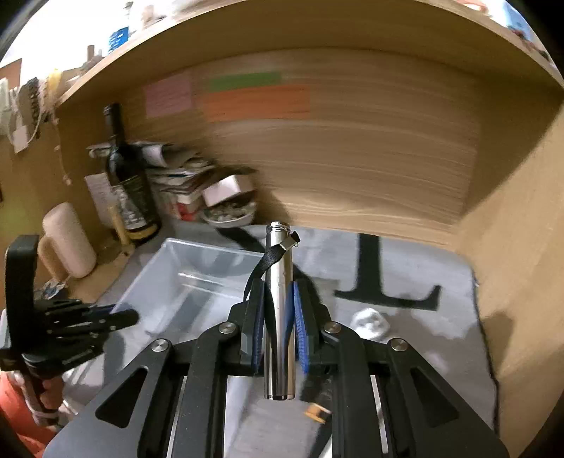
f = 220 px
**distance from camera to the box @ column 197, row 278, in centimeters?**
Measured from the camera, the box @ column 197, row 278 is 29.9 centimeters away.

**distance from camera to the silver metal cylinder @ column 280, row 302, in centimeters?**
Measured from the camera, the silver metal cylinder @ column 280, row 302 is 10.5 centimeters away.

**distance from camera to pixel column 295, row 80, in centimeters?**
Measured from the camera, pixel column 295, row 80 is 29.1 centimeters away.

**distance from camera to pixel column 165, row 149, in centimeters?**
Measured from the camera, pixel column 165, row 149 is 35.1 centimeters away.

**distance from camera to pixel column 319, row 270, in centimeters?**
Measured from the camera, pixel column 319, row 270 is 31.7 centimeters away.

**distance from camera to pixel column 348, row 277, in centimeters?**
Measured from the camera, pixel column 348, row 277 is 30.3 centimeters away.

